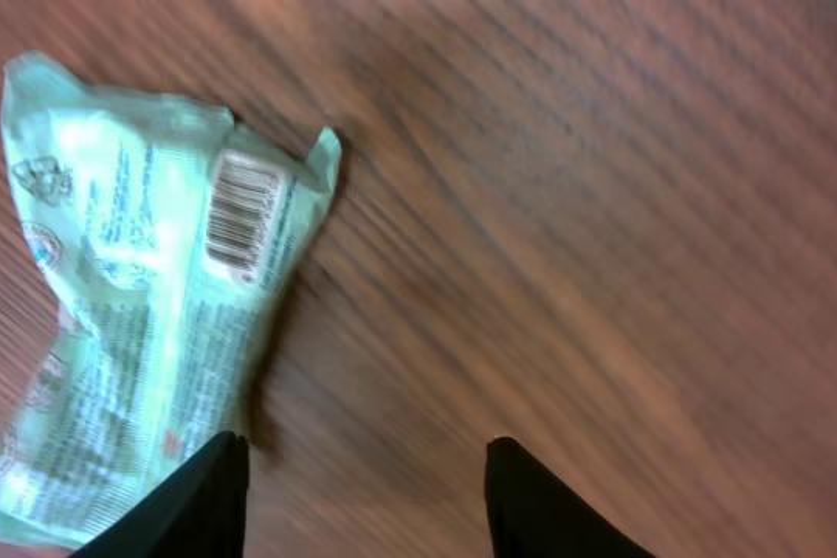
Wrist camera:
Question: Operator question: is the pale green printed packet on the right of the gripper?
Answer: Nope

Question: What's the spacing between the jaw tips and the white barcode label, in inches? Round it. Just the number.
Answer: 3

